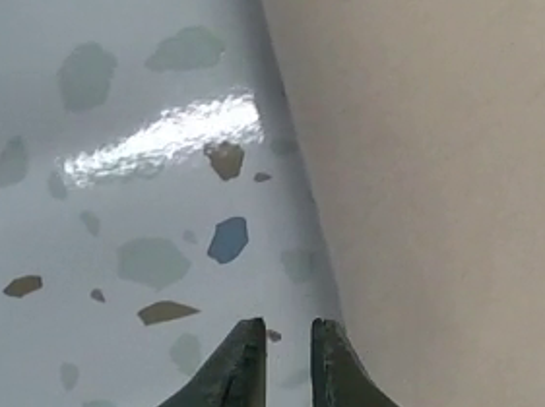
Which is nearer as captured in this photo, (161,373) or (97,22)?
(97,22)

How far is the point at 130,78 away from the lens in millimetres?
206

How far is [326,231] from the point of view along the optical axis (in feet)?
0.792

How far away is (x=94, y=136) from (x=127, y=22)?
0.032 metres

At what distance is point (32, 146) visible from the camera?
0.205 m

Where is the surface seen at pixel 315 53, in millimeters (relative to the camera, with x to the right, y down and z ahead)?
(13, -43, 218)

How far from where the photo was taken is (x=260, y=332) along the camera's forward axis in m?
0.137

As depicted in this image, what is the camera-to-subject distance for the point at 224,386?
10.7 centimetres

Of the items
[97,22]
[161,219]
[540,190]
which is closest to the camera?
[97,22]

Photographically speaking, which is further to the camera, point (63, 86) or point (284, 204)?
point (284, 204)

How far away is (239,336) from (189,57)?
100 millimetres

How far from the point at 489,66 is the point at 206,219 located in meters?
0.102

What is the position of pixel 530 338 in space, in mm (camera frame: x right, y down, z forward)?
(102, 53, 291)

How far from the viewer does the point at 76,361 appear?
0.233m

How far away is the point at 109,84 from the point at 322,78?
6.1 centimetres

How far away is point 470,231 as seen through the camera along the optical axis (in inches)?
10.29

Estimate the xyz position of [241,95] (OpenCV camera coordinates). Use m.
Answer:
(-0.009, -0.031, 0.217)

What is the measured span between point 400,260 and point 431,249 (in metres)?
0.012

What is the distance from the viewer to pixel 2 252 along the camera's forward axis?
213 mm

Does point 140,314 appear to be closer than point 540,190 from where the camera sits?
Yes

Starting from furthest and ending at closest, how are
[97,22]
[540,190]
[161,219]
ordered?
[540,190]
[161,219]
[97,22]

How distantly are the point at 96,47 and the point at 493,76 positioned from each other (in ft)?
0.407

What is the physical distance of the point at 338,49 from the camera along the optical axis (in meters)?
0.220
